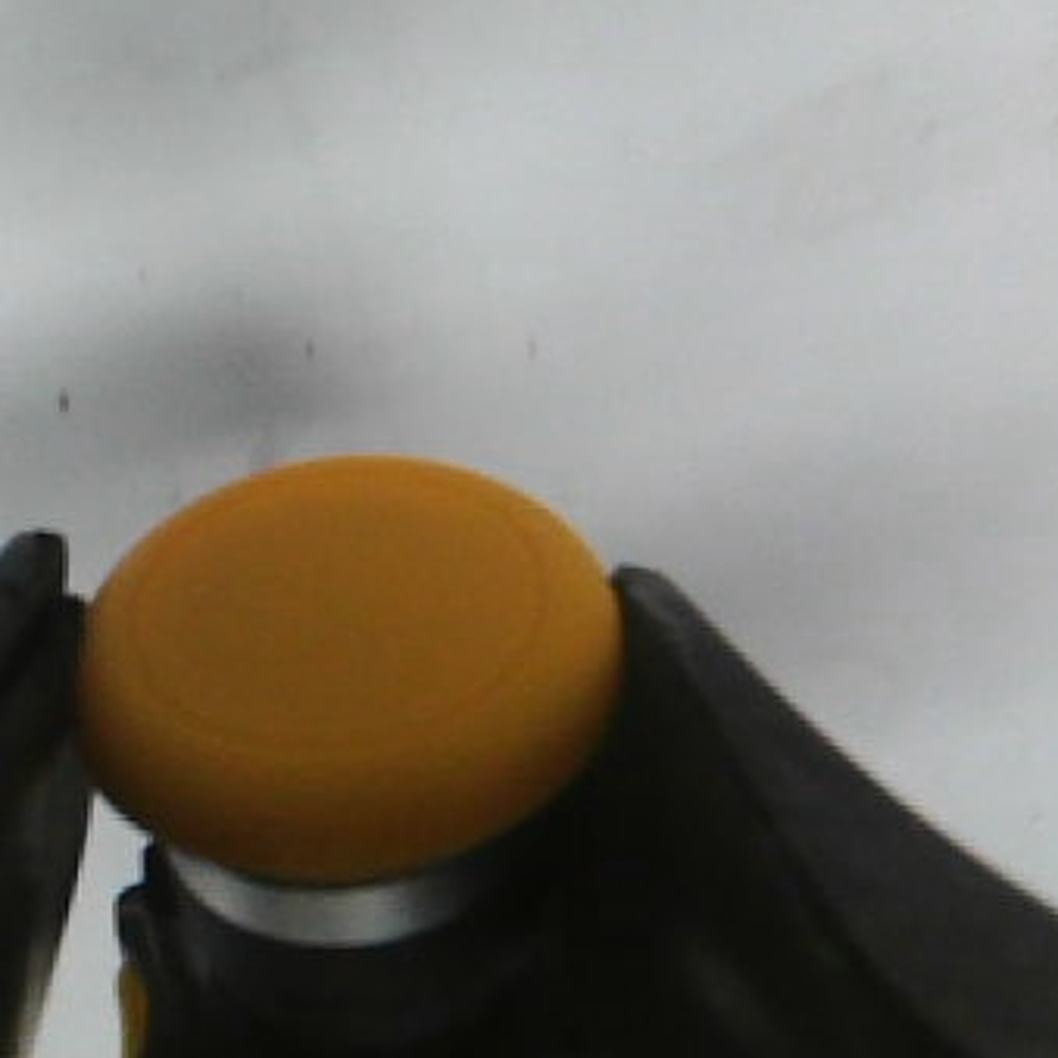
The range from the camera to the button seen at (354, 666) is 0.105 m.
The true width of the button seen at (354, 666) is 0.038 m.
